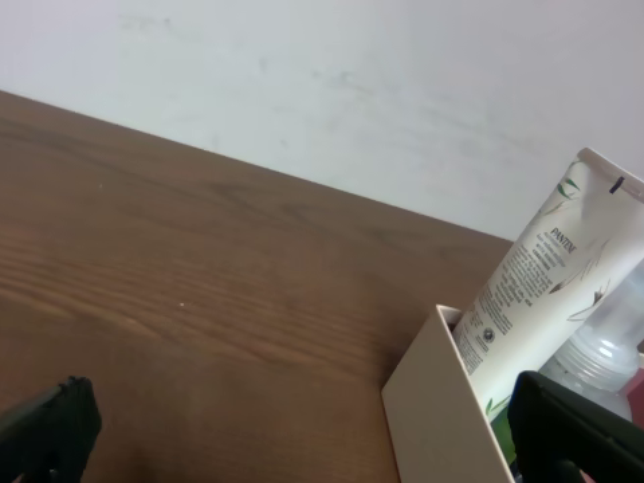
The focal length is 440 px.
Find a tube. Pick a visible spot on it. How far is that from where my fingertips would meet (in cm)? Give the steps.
Where the fingertips would meet: at (288, 396), depth: about 9.5 cm
Tube: at (604, 219), depth: about 20.5 cm
Ahead = object depth - fingertip depth = 20.5 - 9.5 = 11.0 cm
Right of the fingertips: about 14.9 cm
Down from the fingertips: about -4.5 cm
Total distance = sqrt(ahead^2 + right^2 + down^2) = sqrt(11.0^2 + 14.9^2 + (-4.5)^2) = 19.1 cm
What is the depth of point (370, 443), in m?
0.294
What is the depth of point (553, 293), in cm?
21.7
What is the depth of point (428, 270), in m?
0.518
